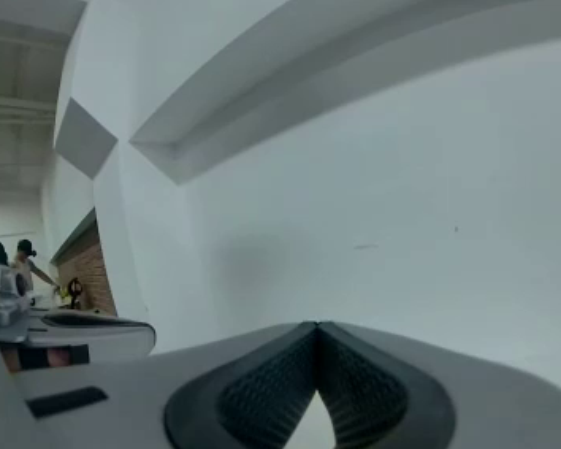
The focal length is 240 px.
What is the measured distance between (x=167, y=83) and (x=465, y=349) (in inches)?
34.55

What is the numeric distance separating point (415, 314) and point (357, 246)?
0.179 metres

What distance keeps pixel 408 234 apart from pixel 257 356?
0.398m

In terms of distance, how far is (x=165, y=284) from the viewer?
71.2cm

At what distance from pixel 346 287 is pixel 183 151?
0.660m

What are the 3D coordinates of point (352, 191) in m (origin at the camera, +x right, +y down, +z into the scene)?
(0.140, -0.065, 0.449)

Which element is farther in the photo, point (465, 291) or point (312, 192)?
point (312, 192)

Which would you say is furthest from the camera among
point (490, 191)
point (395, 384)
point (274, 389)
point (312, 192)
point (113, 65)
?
point (113, 65)

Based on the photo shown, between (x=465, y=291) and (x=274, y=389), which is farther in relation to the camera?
(x=465, y=291)

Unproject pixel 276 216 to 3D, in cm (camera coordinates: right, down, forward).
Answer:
(-1.0, -1.9, 56.8)

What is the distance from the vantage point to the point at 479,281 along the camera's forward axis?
1.081 feet

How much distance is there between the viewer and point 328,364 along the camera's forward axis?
9.6 cm

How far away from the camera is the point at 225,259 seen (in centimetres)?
70.3

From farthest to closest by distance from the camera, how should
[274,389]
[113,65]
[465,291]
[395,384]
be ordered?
[113,65]
[465,291]
[274,389]
[395,384]

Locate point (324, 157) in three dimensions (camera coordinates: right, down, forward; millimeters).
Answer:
(88, -137, 474)

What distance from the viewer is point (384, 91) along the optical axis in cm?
37.9

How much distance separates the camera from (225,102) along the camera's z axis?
603 mm

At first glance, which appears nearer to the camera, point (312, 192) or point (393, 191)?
point (393, 191)

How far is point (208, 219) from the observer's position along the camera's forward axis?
2.379 ft

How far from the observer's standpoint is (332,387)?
0.307 feet

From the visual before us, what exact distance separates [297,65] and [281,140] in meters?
0.175

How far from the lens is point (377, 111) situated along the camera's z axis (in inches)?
15.53

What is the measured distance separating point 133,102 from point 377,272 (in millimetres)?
817
